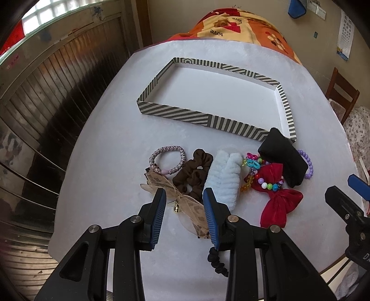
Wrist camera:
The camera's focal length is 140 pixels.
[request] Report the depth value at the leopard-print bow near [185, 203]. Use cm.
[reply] 17.9
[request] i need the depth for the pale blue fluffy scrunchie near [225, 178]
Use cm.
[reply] 17.9
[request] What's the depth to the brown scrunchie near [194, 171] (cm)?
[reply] 20.0
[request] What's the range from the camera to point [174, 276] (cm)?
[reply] 15.0
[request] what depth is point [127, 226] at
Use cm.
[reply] 6.8
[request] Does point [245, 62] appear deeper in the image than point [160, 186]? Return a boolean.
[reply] True
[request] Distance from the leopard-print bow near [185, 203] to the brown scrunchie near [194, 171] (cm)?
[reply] 4.8
